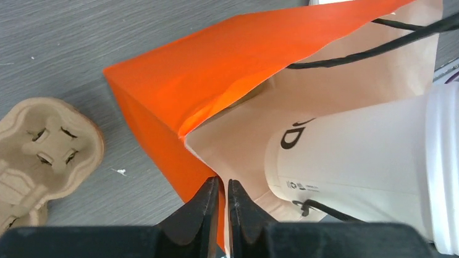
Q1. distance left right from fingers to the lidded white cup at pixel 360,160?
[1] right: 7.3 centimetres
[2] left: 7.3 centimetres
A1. 1

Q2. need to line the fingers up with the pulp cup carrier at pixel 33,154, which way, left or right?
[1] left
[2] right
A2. 1

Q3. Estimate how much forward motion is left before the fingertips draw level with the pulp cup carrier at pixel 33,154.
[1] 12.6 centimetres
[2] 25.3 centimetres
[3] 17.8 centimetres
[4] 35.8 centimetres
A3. 1

